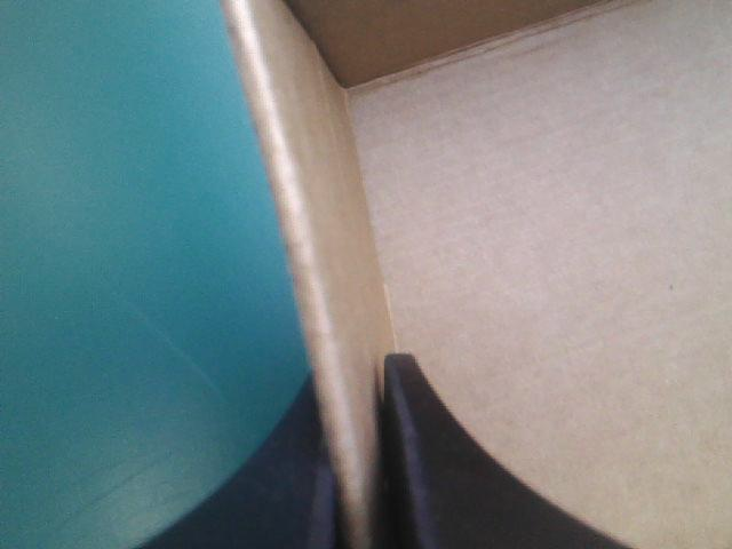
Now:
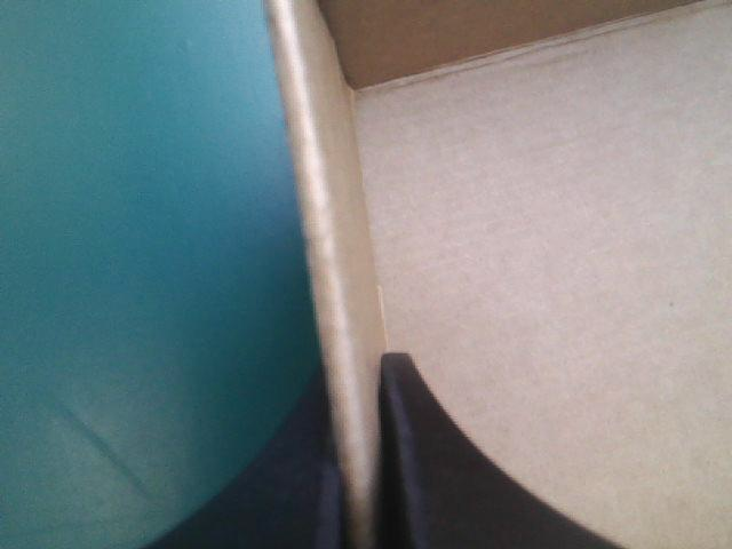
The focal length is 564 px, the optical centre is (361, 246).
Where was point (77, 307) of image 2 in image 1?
[183, 282]
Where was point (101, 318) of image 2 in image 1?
[196, 288]
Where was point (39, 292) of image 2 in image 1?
[162, 274]
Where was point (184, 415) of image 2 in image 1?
[244, 345]
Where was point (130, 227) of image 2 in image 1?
[214, 235]
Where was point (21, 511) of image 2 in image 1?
[146, 409]
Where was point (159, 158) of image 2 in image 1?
[230, 195]
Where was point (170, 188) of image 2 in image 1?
[236, 211]
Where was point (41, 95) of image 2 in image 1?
[166, 165]
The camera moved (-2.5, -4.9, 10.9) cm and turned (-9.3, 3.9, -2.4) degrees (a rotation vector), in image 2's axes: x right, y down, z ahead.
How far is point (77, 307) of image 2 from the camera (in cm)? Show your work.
Match in image 1: (183, 282)
Lens distortion: small
With the camera's turn undone = (183, 282) rotated by (9.3, -3.9, 2.4) degrees = (139, 181)
Parallax in y = 181 - 307 = -126 px
Pixels from centre = 181 - 246 = -65 px
Depth = (focal length * move down - pixels from centre * move ahead) / parallax = (564 * (-4.9) - (-65) * 10.9) / (-126) = (-2763.6 - (-708.5)) / (-126) = -2055.1 / (-126) = 16.3 cm
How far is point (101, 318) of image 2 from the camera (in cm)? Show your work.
Match in image 1: (196, 288)
Lens distortion: small
With the camera's turn undone = (196, 288) rotated by (9.3, -3.9, 2.4) degrees = (153, 188)
Parallax in y = 188 - 318 = -130 px
Pixels from centre = 188 - 246 = -58 px
Depth = (focal length * move down - pixels from centre * move ahead) / parallax = (564 * (-4.9) - (-58) * 10.9) / (-130) = (-2763.6 - (-632.2)) / (-130) = -2131.4 / (-130) = 16.4 cm
